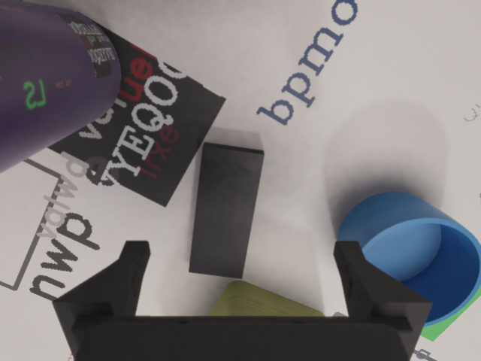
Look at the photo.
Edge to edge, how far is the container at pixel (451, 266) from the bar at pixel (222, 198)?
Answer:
4.9 centimetres
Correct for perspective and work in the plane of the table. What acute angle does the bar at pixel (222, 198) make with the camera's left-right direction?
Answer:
82°
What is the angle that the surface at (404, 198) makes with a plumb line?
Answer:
7°
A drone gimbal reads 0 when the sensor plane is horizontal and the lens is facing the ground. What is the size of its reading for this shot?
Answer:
22°
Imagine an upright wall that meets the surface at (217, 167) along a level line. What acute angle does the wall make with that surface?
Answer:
90°
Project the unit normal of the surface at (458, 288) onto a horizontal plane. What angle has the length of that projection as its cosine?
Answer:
3°
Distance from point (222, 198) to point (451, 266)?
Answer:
12.6 centimetres
